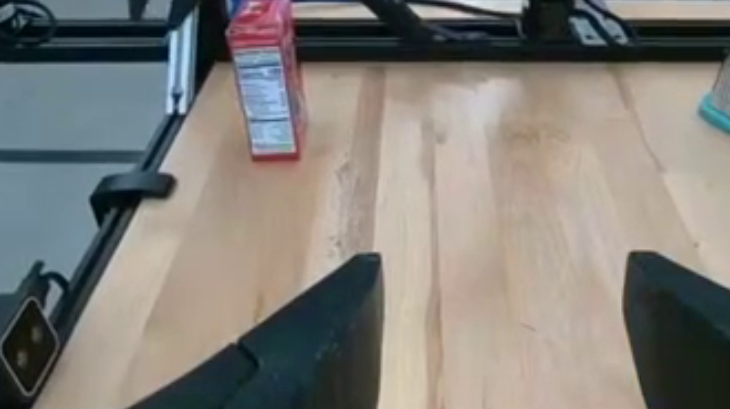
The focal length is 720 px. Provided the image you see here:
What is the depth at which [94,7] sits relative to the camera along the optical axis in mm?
3098

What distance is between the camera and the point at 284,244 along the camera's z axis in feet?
1.744

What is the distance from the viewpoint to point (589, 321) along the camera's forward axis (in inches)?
17.85

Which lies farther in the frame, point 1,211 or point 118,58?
point 1,211

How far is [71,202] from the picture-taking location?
200.8 cm

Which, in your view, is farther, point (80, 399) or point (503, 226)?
point (503, 226)

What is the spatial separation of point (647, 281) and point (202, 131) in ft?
1.979

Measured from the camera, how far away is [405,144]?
63.2 cm

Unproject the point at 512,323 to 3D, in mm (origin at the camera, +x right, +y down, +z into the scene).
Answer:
(95, 76, 456)

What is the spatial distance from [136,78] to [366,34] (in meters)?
2.013

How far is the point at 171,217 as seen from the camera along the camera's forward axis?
1.843 ft

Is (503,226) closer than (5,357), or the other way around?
(5,357)

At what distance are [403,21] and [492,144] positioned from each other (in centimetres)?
19.9

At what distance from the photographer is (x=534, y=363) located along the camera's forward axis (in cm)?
43.0

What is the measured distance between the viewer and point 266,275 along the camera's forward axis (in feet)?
1.661

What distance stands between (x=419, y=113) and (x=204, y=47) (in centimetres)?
23.9

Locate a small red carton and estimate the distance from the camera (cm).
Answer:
(264, 78), 56.8 cm

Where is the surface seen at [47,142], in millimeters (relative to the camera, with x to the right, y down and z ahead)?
(-966, -194, 2271)
